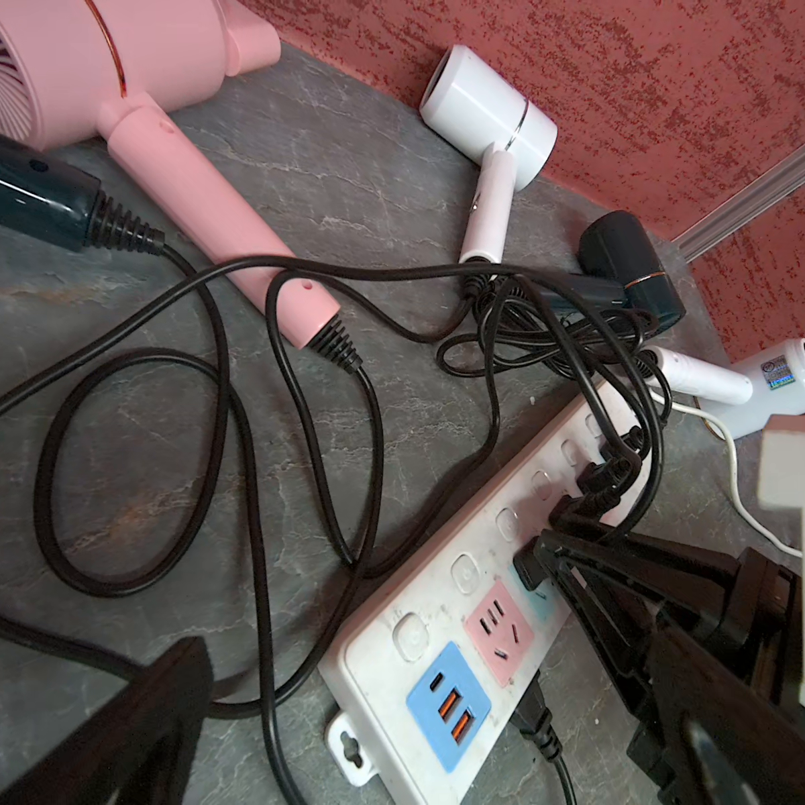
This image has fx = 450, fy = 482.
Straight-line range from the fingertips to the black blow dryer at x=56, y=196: 21.7cm.
